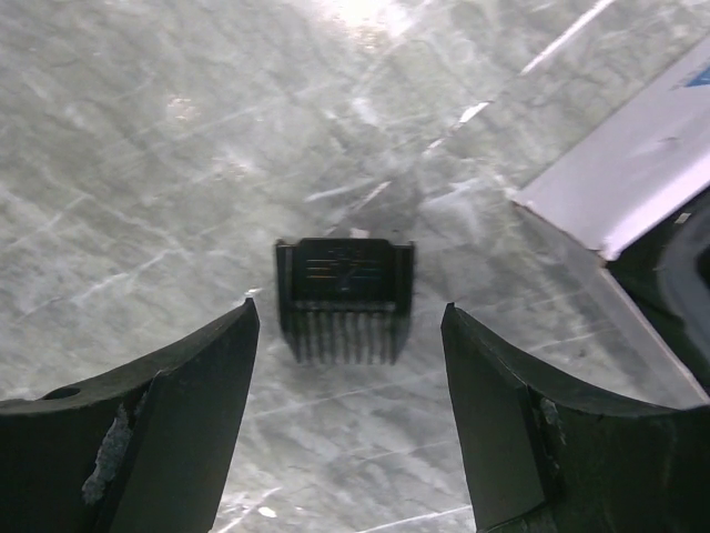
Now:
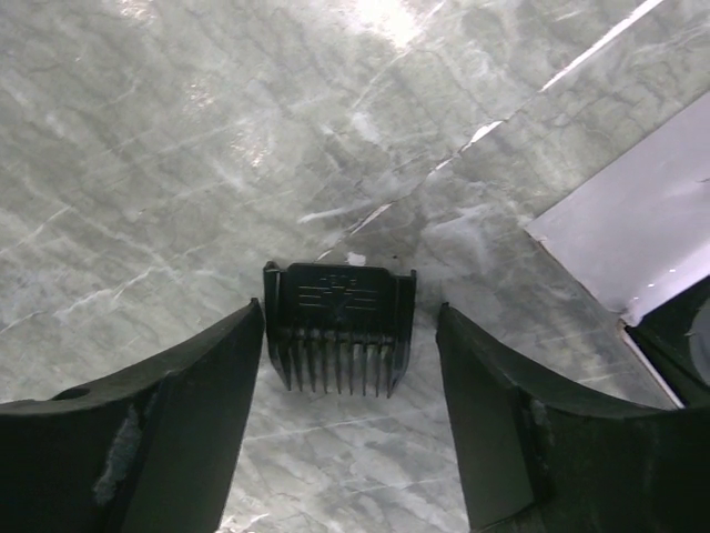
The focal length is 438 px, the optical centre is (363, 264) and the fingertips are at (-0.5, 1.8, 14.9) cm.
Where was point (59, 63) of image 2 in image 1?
[78, 58]
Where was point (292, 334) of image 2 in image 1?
[302, 307]
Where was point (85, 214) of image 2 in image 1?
[102, 201]
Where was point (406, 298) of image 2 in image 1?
[406, 267]
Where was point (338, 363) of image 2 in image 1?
[345, 334]
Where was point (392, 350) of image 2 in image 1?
[394, 319]
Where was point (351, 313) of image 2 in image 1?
[356, 284]
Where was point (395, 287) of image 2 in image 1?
[396, 256]
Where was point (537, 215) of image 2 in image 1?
[522, 187]
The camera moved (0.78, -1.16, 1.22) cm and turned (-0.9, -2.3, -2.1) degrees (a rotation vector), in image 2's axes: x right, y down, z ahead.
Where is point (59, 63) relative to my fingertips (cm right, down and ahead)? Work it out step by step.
Same point in image 1: (78, 58)
Lens distortion: small
Corrected for the turn = (78, 58) rotated by (0.9, 2.3, 2.1) degrees = (108, 45)
Parallax in x = 108 − 59 = 49 px
Pixels from centre = 108 − 363 = -255 px
Depth = (focal length × move right − pixels from centre × move ahead) / parallax = (438 × 0.78 − (-255) × 1.22) / 49 = (341.64 − (-311.1)) / 49 = 652.74 / 49 = 13.3 cm
Right of the camera ≈ -9.4 cm
Down from the camera ≈ -6.2 cm
Offset = (right, down, depth) − fingertips = (-9.4, -6.2, 13.3) − (-0.5, 1.8, 14.9) = (-8.9, -8.0, -1.6) cm
If I closed now, would that point be between the fingertips? no
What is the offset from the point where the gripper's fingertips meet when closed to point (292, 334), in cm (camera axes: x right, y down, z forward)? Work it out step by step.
Same point in image 1: (302, 307)
Lens distortion: small
Corrected for the turn = (302, 307) rotated by (0.9, 2.3, 2.1) degrees = (319, 298)
Parallax in y = 298 − 334 = -36 px
Pixels from centre = 298 − 264 = 34 px
Depth = (focal length × move down − pixels from centre × move ahead) / parallax = (438 × (-1.16) − 34 × 1.22) / (-36) = (-508.08 − 41.48) / (-36) = -549.56 / (-36) = 15.3 cm
Right of the camera = (x − centre x) × depth / focal length = (292 − 363) × 15.3 / 438 = -2.5 cm
Down from the camera = (y − centre y) × depth / focal length = (334 − 264) × 15.3 / 438 = 2.4 cm
Offset = (right, down, depth) − fingertips = (-2.5, 2.4, 15.3) − (-0.5, 1.8, 14.9) = (-2.0, 0.6, 0.4) cm
If I closed now, would that point be between the fingertips? yes
